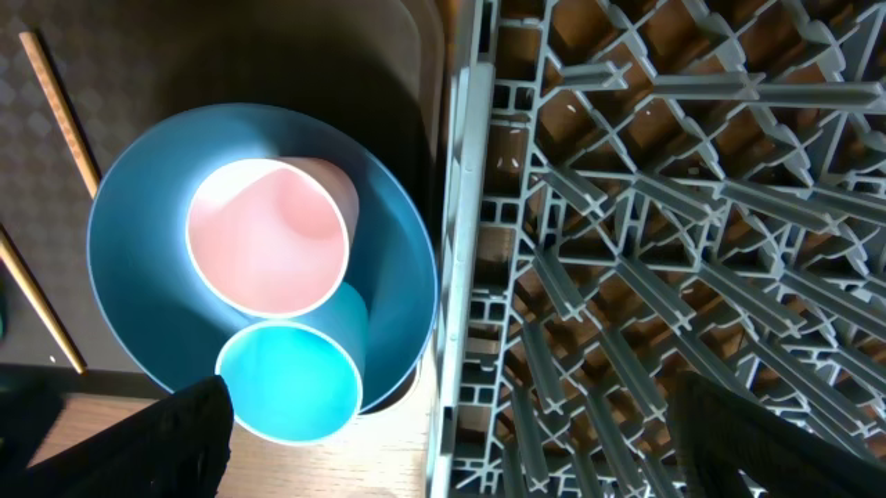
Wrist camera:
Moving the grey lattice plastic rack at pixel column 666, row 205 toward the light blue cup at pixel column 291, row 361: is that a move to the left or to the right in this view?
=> left
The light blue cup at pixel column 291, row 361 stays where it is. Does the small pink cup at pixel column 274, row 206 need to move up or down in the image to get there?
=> down
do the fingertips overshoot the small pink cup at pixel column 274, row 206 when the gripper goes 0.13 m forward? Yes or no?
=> no
